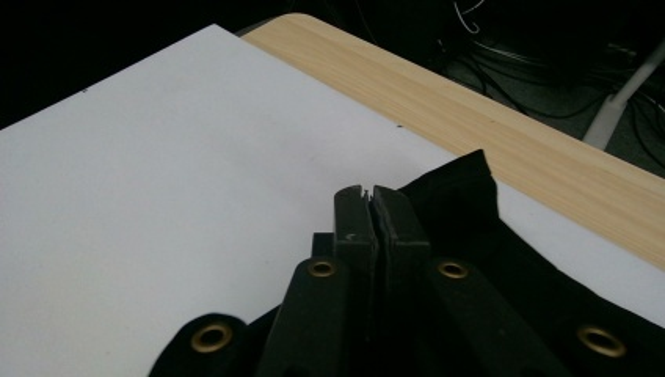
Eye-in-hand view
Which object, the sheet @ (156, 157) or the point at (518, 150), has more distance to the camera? The point at (518, 150).
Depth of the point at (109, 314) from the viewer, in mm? Roughly 161 mm.
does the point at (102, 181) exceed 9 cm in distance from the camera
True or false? True.
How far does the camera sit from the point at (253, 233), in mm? Roughly 187 mm.
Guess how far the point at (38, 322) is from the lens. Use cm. Roughly 15.9 cm.
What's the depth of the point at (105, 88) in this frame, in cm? Roughly 26.0 cm.
